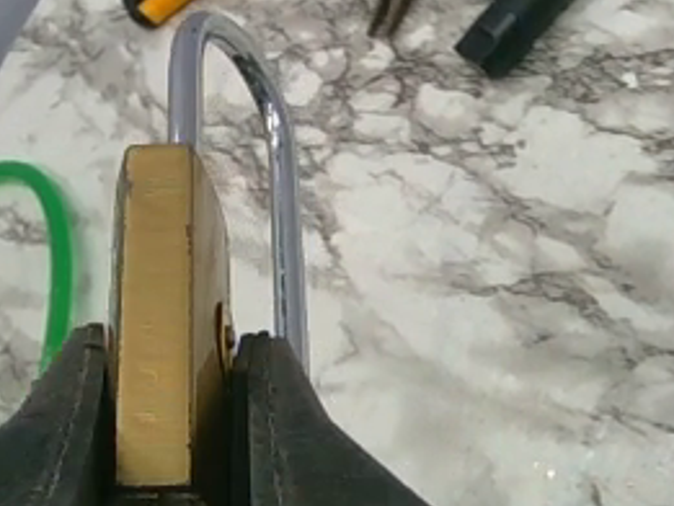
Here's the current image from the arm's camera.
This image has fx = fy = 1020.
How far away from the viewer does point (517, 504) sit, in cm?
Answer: roughly 37.6 cm
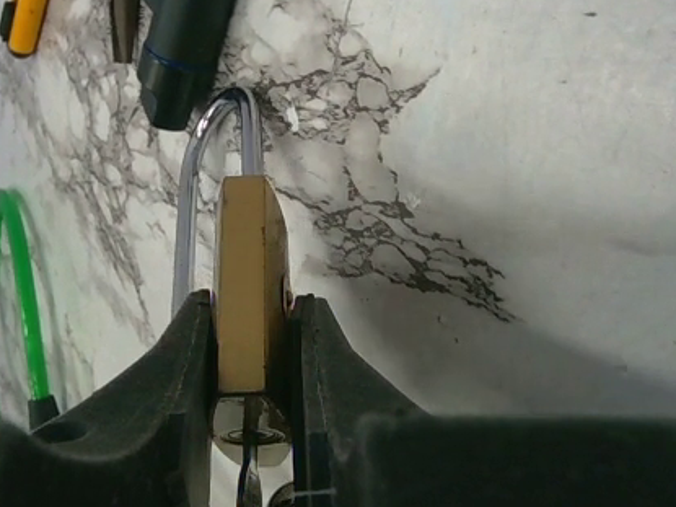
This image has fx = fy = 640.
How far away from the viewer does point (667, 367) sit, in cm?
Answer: roughly 11.5 cm
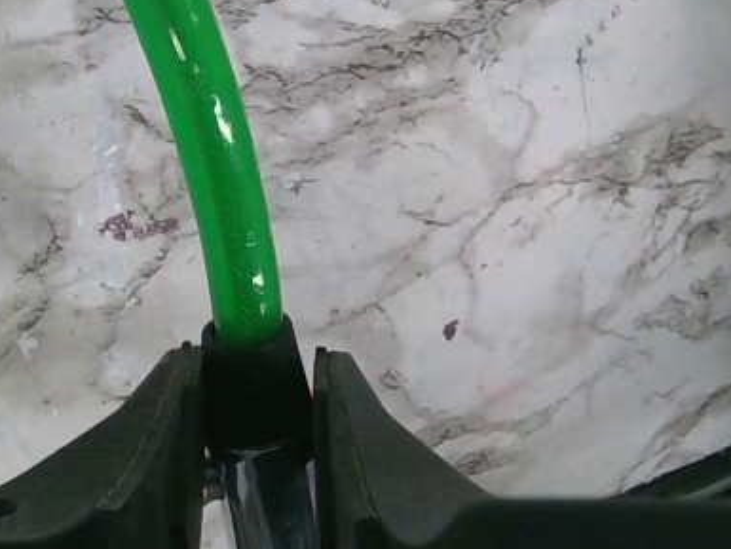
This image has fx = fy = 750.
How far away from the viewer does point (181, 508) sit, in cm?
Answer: roughly 10.5 cm
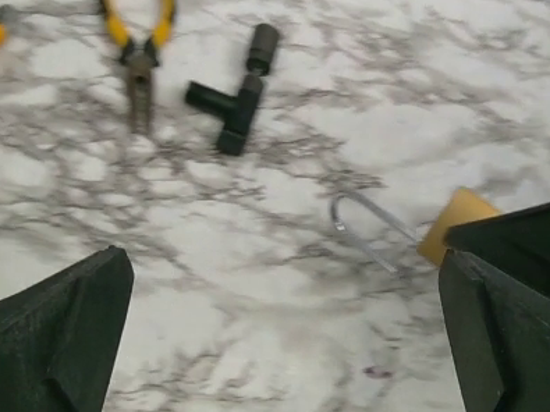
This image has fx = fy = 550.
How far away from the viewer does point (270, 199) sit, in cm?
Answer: roughly 46.2 cm
